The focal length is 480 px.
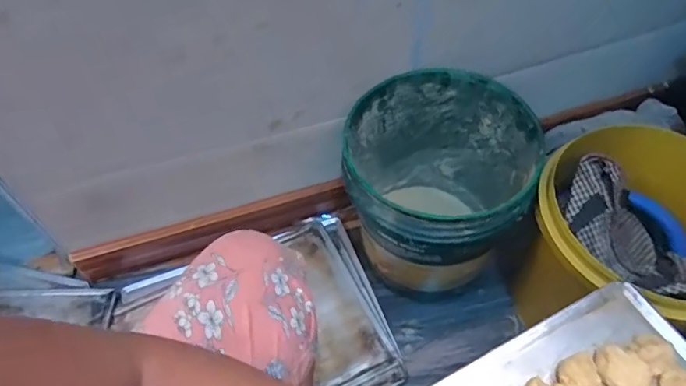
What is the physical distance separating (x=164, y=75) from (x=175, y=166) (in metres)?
0.191

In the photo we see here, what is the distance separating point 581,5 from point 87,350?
33.62 inches

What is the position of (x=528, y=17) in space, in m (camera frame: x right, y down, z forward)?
(0.299, -0.283, 0.771)

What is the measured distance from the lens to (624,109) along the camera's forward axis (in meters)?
0.998

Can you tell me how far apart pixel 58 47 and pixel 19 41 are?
4.3 cm

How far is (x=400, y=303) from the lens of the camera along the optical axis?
35.26 inches

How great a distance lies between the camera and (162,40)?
62.3cm

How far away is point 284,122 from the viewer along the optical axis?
0.792 m

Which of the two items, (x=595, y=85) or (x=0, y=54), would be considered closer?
(x=0, y=54)

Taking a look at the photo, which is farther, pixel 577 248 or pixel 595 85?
pixel 595 85

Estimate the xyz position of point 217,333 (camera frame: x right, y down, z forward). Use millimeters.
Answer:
(-124, 139, 471)

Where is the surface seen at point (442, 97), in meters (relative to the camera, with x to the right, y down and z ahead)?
(0.167, -0.160, 0.802)

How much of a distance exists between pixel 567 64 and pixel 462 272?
0.450 m

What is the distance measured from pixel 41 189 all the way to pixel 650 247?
0.970 meters

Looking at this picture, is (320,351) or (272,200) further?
(272,200)

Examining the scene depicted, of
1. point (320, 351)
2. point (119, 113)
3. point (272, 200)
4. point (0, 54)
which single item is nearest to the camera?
point (0, 54)

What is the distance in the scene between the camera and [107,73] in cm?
65.2

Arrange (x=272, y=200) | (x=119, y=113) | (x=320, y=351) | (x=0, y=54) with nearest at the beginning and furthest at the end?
1. (x=0, y=54)
2. (x=119, y=113)
3. (x=320, y=351)
4. (x=272, y=200)

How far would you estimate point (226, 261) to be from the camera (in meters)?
0.526

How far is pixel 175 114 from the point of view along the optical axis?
2.453 ft

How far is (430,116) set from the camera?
0.849 meters

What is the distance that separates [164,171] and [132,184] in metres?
0.062

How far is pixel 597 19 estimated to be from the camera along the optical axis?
0.838 m
